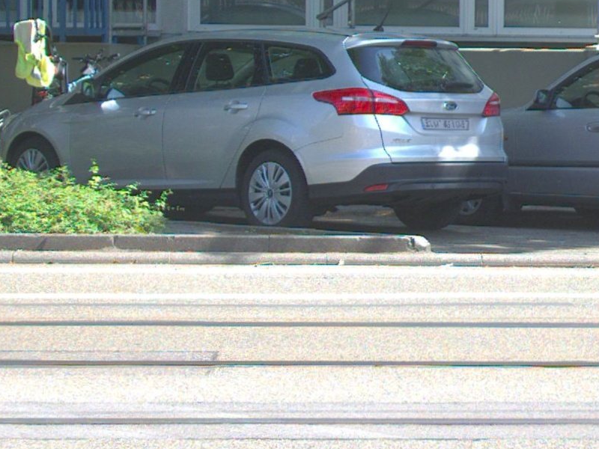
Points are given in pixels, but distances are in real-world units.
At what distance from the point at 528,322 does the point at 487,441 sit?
3.67 m

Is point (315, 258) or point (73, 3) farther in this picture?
point (73, 3)

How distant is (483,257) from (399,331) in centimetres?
422

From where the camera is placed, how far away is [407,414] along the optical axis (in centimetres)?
991

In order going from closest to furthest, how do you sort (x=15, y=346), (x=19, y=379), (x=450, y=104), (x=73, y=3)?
1. (x=19, y=379)
2. (x=15, y=346)
3. (x=450, y=104)
4. (x=73, y=3)

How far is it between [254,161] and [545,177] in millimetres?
2476

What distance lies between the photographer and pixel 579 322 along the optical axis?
12987mm

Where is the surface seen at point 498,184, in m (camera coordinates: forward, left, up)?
(18.18, -1.41, 0.28)

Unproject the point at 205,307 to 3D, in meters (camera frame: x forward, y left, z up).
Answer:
(13.71, 0.50, -0.43)

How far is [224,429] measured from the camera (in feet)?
31.3

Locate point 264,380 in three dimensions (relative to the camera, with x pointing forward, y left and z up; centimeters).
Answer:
(1083, 15, -65)

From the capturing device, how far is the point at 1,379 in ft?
35.6

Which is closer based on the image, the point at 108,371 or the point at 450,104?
the point at 108,371

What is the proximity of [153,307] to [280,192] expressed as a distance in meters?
4.54

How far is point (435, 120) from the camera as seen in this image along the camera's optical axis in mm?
17726

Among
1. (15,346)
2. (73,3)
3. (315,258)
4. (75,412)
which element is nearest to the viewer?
(75,412)

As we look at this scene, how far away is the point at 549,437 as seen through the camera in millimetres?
9399

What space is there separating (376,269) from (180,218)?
1.57 m

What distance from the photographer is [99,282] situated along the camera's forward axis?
15.2 meters

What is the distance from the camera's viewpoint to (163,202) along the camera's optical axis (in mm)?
17494

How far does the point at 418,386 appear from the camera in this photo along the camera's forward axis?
35.1ft

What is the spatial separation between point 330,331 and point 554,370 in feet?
5.19

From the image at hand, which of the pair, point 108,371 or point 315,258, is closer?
point 108,371
